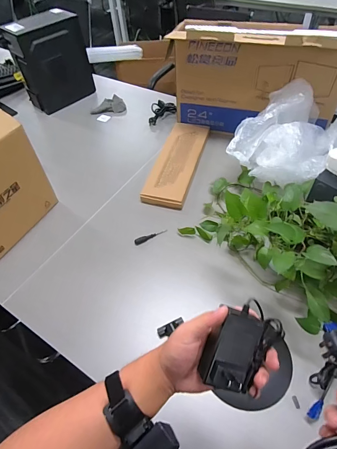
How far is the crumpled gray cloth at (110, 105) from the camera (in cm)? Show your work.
Opposite edges: (90, 111), (126, 109)
Physical size ≈ 17.7 cm
Size in pixels = √((126 - 90)² + (111 - 109)²) = 36 px
Focal length ≈ 290 px
Distance from the camera = focal length × physical size / size in pixels = 290 × 17.7 / 36 = 142.6 cm
